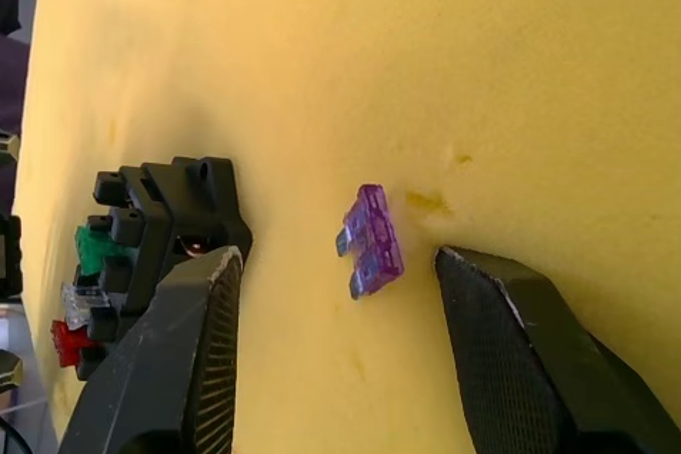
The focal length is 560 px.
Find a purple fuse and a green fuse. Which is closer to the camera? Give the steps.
Purple fuse: pixel (367, 234), depth ≈ 10.7 cm
Green fuse: pixel (94, 243), depth ≈ 16.5 cm
Compare the depths: 10.7 < 16.5
Closer to the camera: purple fuse
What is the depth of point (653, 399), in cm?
6.2
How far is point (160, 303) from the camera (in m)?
0.074
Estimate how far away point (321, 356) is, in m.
0.126
